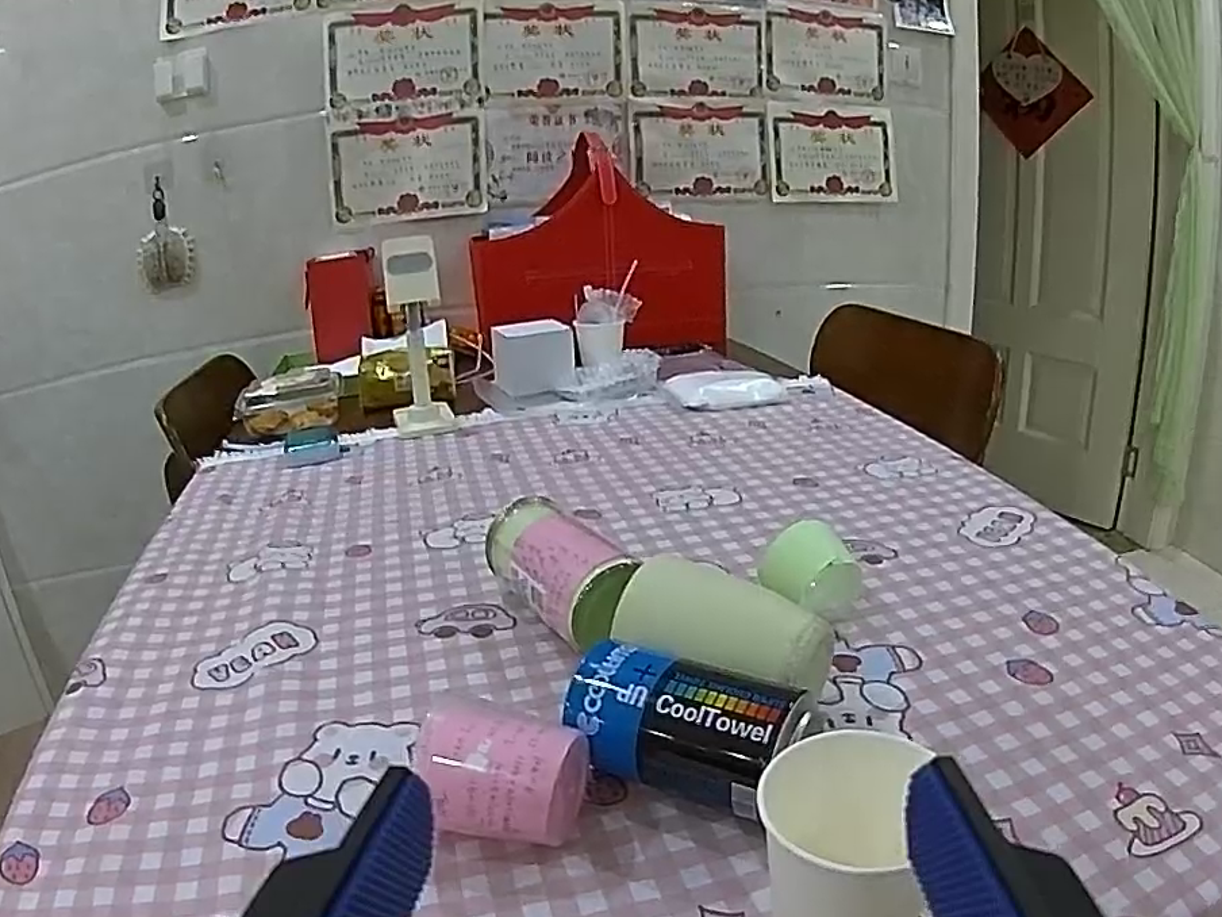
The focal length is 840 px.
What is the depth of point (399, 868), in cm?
10.4
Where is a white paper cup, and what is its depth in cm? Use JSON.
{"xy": [834, 794], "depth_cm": 30.6}
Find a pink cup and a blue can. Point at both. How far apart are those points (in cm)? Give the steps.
Pink cup: pixel (504, 777), depth ≈ 34.6 cm
Blue can: pixel (699, 733), depth ≈ 36.2 cm
Gap across the image ≈ 8.6 cm
Depth gap = 36.2 − 34.6 = 1.6 cm
Straight-line distance = √(gap across the image² + depth gap²) = √(8.6² + 1.6²) = 8.7 cm
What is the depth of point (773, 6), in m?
1.340
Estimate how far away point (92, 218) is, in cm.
113.2
